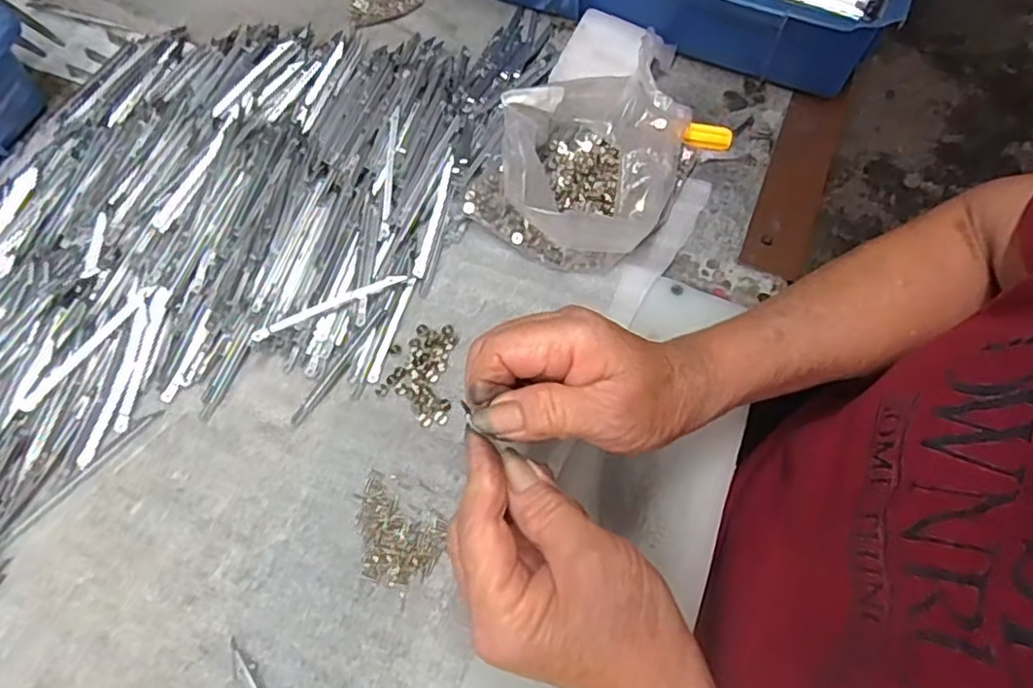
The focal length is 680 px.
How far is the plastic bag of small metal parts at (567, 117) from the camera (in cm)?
43.2
